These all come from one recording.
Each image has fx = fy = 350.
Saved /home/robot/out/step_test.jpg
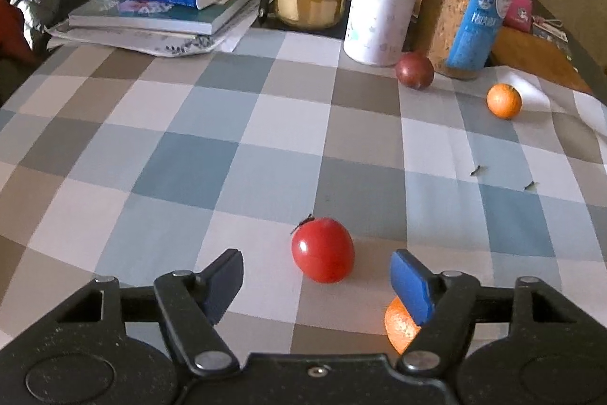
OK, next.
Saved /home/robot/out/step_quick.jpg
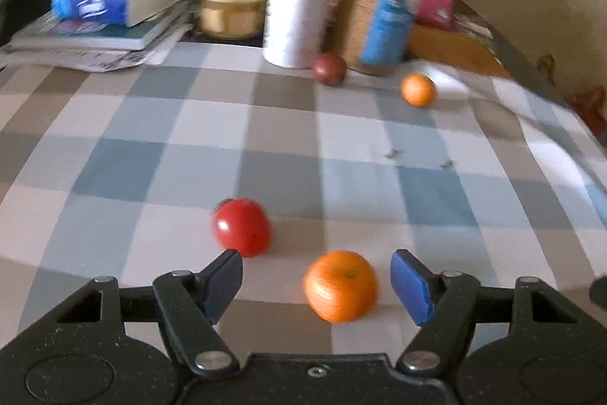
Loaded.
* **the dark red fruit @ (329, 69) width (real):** 3.5cm
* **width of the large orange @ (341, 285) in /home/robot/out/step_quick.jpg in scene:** 4.1cm
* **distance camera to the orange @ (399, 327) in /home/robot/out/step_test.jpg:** 16.7cm
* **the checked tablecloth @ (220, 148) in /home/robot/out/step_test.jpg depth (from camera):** 26.5cm
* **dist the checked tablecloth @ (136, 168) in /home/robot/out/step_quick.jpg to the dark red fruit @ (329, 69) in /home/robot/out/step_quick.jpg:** 21.6cm
